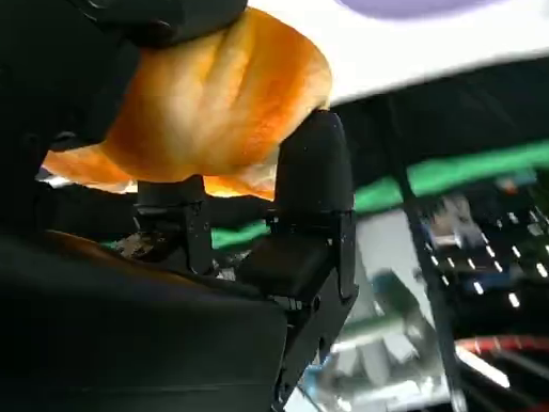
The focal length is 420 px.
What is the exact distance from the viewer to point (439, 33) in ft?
1.100

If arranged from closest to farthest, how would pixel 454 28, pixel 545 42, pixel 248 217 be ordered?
1. pixel 454 28
2. pixel 545 42
3. pixel 248 217

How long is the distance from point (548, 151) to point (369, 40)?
70.3 centimetres

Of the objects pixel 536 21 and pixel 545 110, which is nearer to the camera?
pixel 536 21

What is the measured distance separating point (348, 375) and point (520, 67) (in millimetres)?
1150

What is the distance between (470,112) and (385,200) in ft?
0.750

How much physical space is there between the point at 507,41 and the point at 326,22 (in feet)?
0.798

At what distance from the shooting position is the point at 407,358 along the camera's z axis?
4.875ft

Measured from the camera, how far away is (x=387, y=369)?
1.473 meters

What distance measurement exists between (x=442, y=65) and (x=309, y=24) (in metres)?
0.216

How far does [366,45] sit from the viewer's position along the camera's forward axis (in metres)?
0.317

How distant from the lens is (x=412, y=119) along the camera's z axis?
0.731 m

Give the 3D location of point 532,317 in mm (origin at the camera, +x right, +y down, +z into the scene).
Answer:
(2578, 1119, 4080)

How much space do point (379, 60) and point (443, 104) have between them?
45.1cm

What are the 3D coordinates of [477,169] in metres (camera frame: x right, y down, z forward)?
(0.407, -0.074, 0.821)

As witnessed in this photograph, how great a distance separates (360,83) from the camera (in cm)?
40.1

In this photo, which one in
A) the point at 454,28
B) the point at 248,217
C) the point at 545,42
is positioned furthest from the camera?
the point at 248,217

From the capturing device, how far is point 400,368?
1.479 m

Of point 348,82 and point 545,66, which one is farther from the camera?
point 545,66

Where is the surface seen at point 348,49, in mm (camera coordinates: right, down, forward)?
(57, -119, 316)

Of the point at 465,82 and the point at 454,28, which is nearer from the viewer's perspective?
the point at 454,28

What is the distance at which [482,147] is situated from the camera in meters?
0.751

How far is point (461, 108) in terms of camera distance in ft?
2.458
